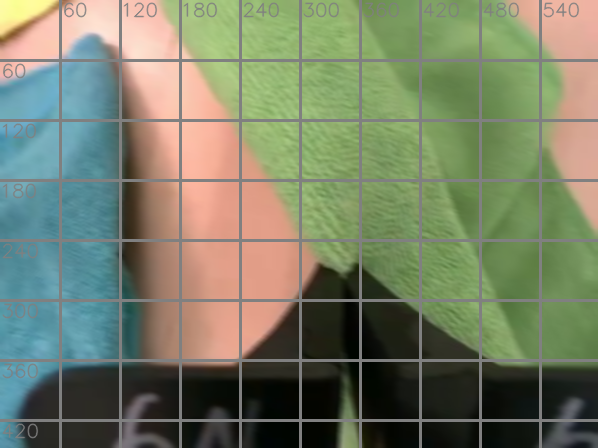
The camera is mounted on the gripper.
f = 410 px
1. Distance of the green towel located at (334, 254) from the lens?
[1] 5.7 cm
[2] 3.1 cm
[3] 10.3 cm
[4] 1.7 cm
[3] 10.3 cm
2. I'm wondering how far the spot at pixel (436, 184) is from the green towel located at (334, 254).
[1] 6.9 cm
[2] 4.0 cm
[2] 4.0 cm
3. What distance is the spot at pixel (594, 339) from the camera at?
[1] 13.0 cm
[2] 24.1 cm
[1] 13.0 cm
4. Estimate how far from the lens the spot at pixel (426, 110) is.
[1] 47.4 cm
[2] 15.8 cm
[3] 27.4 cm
[2] 15.8 cm
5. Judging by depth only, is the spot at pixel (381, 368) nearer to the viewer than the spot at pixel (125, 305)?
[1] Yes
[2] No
[1] Yes
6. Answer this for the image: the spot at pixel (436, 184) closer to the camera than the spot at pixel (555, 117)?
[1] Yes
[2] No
[1] Yes
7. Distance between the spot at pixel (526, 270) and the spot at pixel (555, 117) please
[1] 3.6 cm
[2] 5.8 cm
[2] 5.8 cm
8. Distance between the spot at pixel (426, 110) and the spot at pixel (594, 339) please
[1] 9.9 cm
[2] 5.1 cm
[1] 9.9 cm
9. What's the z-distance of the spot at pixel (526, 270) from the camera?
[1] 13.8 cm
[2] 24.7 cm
[1] 13.8 cm
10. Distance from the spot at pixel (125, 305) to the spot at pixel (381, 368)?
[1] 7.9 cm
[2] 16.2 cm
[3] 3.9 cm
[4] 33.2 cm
[2] 16.2 cm
